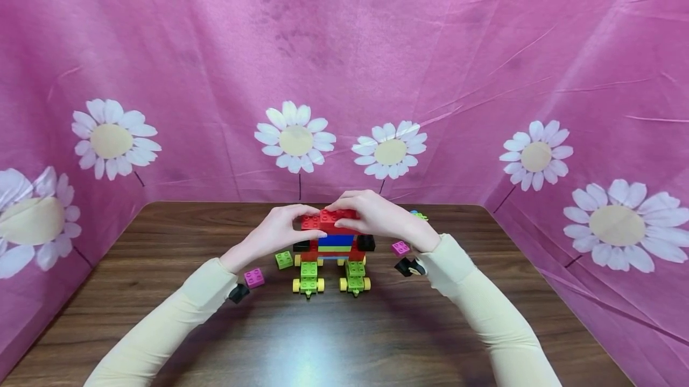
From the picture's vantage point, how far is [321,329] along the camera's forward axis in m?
0.45

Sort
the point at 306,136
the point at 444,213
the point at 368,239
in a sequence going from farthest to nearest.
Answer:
the point at 444,213 → the point at 306,136 → the point at 368,239

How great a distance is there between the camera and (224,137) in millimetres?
557

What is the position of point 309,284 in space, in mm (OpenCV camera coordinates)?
(-58, 201, 493)

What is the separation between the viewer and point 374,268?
56.9 cm

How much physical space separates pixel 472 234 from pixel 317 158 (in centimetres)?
49.6

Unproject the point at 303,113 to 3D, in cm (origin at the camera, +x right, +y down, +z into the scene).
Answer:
(-7.7, -19.1, 53.2)

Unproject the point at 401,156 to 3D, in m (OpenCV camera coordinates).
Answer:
(0.156, -0.104, 0.619)

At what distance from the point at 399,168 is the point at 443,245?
343mm

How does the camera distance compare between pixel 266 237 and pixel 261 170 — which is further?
pixel 261 170

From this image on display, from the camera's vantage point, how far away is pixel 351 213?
1.424 ft

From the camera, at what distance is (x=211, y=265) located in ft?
1.14

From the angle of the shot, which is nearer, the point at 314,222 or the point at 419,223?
the point at 419,223

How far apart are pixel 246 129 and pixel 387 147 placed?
0.32 meters

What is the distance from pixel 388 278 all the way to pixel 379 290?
40 millimetres

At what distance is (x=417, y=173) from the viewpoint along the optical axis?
2.220 ft

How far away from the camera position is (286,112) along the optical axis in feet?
1.72

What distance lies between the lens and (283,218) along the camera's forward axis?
0.39 m

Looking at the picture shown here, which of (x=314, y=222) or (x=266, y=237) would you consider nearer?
(x=266, y=237)

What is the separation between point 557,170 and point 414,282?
428mm

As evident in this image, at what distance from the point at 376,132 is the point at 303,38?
0.24 metres

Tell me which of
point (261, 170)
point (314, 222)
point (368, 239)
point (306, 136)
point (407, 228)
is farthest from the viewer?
point (261, 170)

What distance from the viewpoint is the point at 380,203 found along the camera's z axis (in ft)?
1.18
